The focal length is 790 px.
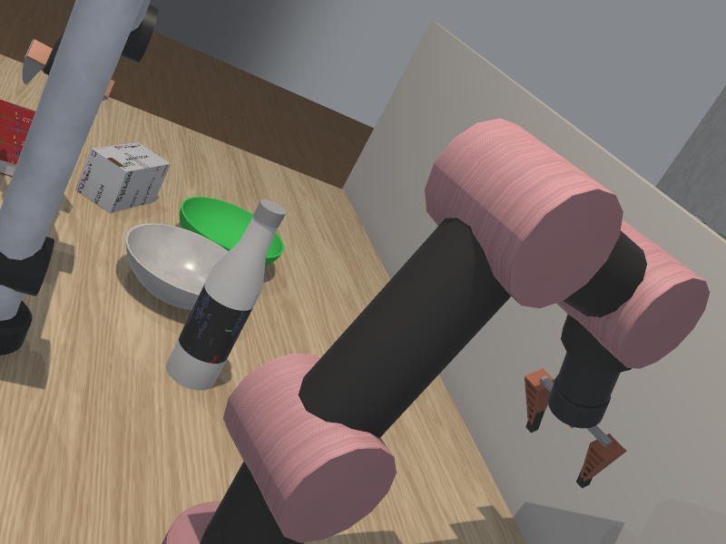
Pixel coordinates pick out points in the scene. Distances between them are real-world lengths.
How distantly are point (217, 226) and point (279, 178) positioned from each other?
0.426 m

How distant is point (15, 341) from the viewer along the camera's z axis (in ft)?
2.601

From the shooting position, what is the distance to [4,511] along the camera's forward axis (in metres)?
0.639

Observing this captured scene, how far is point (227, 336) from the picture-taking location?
87.5cm

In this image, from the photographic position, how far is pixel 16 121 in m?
1.231

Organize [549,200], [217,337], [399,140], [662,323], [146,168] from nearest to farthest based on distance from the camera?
[549,200] < [662,323] < [217,337] < [146,168] < [399,140]

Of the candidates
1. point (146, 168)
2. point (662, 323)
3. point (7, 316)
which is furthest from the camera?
point (146, 168)

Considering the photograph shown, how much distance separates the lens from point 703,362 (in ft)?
2.669

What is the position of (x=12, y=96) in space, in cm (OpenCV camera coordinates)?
(-60.5, -30.3, 136.3)

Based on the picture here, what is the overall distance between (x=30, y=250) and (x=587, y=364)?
0.536m

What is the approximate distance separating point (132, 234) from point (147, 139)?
20.05 inches

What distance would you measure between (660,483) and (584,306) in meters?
0.273

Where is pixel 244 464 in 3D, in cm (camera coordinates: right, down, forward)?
(-9.4, 15.3, 62.5)

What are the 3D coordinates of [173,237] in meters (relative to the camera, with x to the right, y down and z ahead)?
(-0.266, -0.049, 1.110)

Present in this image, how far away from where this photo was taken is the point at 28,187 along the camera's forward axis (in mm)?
701

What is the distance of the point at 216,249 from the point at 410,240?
44.8cm

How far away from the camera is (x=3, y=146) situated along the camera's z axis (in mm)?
1138

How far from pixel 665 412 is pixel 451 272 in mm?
405

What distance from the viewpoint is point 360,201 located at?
171.8cm

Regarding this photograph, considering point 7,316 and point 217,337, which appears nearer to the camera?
point 7,316

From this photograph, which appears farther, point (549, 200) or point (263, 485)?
point (263, 485)

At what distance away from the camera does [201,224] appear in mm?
1250
